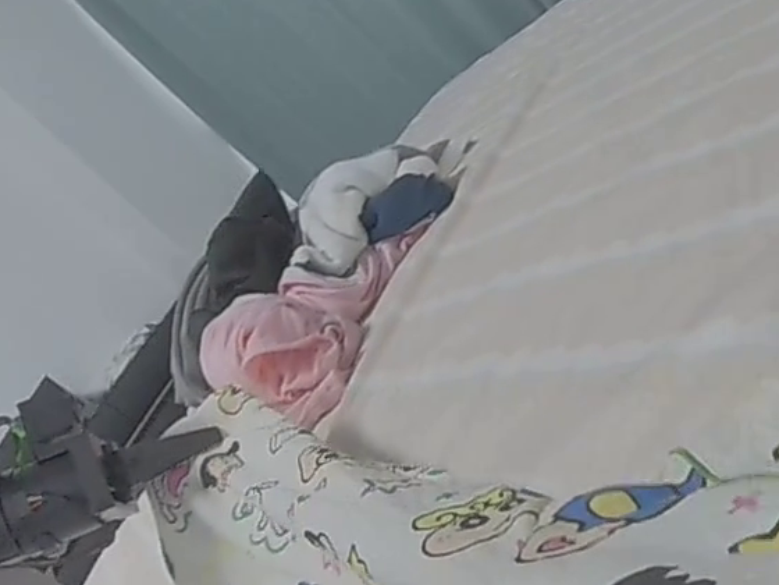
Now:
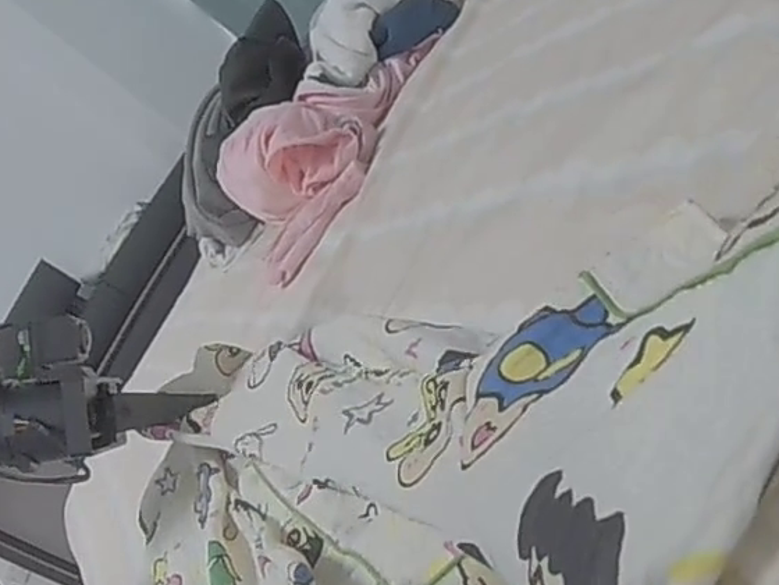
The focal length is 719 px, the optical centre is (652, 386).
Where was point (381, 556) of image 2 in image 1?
out of view
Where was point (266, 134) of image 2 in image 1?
[245, 332]
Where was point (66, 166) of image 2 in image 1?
[74, 283]
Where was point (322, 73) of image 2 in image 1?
[308, 259]
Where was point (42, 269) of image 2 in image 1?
[45, 386]
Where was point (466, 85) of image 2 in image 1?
[448, 303]
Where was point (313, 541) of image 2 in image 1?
out of view
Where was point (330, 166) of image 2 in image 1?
[310, 373]
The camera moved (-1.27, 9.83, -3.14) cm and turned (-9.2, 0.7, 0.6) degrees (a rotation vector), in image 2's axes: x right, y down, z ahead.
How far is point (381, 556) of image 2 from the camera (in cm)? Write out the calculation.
Same point in image 1: out of view, so can't triangulate
Depth by eye ≈ 25.3 cm
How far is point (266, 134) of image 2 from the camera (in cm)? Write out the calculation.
Same point in image 1: (245, 332)
Lens distortion: too large to triangulate
Depth by eye ≈ 60.5 cm
